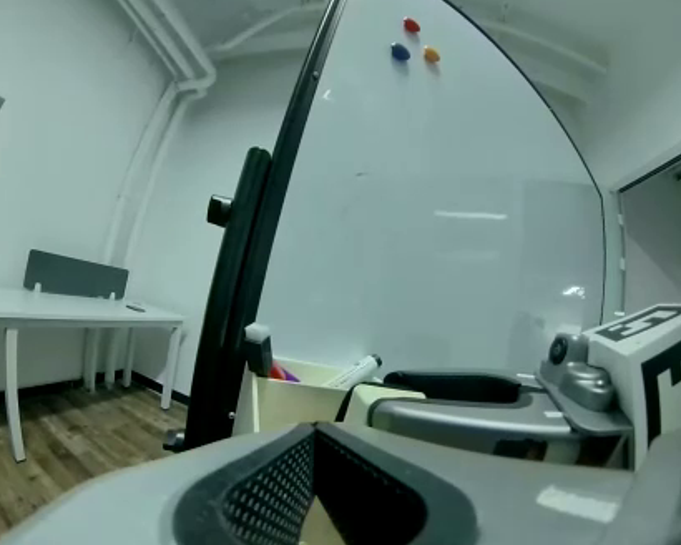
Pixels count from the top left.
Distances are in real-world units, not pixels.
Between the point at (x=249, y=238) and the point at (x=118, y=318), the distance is 147.1 cm.
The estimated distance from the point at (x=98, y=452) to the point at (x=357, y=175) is 170.4 cm.
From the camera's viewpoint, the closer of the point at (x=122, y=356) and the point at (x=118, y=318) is the point at (x=118, y=318).
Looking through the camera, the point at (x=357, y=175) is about 24.2 cm away.
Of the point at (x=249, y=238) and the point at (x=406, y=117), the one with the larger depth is the point at (x=406, y=117).
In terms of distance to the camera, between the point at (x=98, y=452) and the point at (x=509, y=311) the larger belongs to the point at (x=98, y=452).
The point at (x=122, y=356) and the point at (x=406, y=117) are 238.6 cm apart.
